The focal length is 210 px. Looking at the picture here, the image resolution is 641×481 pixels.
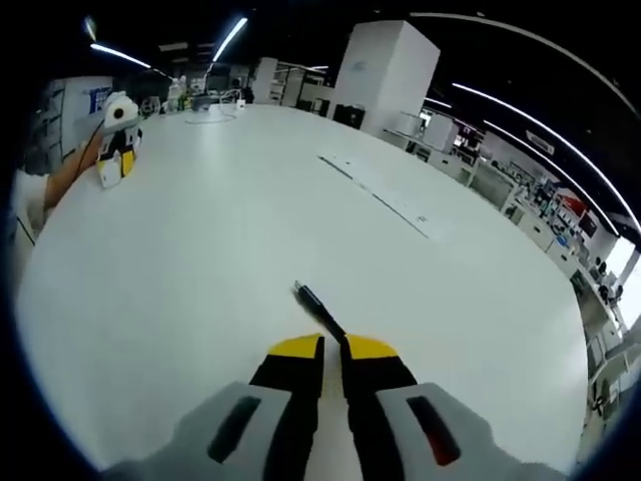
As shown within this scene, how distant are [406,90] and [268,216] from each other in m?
3.361

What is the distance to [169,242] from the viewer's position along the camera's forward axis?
147mm

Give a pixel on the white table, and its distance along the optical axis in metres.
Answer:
(200, 262), 0.143 metres

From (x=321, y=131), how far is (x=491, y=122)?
17.627ft

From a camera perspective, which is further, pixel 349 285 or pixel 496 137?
pixel 496 137

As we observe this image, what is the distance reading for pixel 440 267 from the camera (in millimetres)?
221

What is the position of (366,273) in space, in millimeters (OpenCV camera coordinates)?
(29, 26, 185)

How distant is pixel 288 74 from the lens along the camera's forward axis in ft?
15.593

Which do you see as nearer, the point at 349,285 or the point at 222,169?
the point at 349,285

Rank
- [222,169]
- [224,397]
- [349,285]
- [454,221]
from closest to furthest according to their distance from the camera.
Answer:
[224,397] → [349,285] → [222,169] → [454,221]

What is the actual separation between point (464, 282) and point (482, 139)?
19.880ft

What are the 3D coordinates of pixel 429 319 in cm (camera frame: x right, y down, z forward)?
(8.1, 6.3, 15.8)

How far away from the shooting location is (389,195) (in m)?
0.343

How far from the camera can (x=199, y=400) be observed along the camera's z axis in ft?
0.234

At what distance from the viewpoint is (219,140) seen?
40.1 centimetres

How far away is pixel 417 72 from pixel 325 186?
3.453 m

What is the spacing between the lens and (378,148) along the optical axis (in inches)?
27.96

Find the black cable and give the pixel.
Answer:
(318,313)

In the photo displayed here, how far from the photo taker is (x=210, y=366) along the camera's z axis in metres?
0.089
